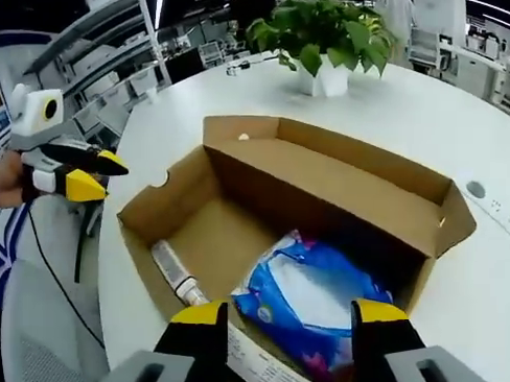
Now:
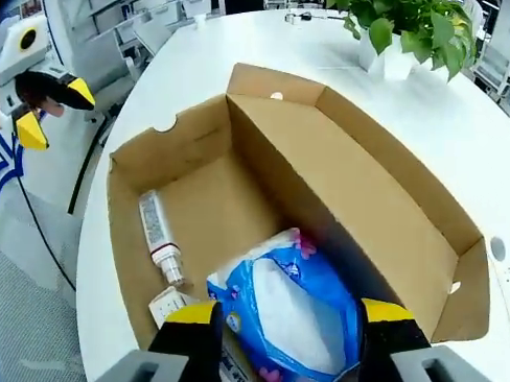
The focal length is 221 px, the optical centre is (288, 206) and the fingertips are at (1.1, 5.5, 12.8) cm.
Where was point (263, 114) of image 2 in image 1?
[240, 151]
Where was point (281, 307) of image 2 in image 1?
[303, 288]
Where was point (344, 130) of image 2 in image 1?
[308, 148]
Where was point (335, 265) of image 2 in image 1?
[336, 244]
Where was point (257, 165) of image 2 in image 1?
[246, 194]
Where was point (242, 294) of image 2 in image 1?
[267, 288]
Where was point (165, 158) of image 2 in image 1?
[165, 210]
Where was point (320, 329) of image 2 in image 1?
[342, 294]
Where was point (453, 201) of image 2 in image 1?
[419, 168]
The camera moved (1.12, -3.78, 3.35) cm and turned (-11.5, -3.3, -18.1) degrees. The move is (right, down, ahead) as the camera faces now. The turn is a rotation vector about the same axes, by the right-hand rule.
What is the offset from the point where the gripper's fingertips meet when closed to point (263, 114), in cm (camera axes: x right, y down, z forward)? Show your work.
Same point in image 1: (240, 151)
Lens distortion: too large to triangulate
Depth ≈ 21.0 cm
Right of the camera ≈ -2.5 cm
Down from the camera ≈ -9.4 cm
Offset = (right, down, depth) − fingertips = (-2.5, -9.4, 21.0) − (1.1, 5.5, 12.8) = (-3.6, -14.9, 8.2) cm
Would the fingertips close on that exact spot? no
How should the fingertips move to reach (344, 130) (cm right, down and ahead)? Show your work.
Same point in image 1: (308, 148)
Lens distortion: too large to triangulate
Depth ≈ 28.2 cm
Right of the camera ≈ 7.6 cm
Down from the camera ≈ -10.4 cm
Offset = (right, down, depth) − fingertips = (7.6, -10.4, 28.2) − (1.1, 5.5, 12.8) = (6.5, -15.9, 15.4) cm
Would the fingertips close on that exact spot? no
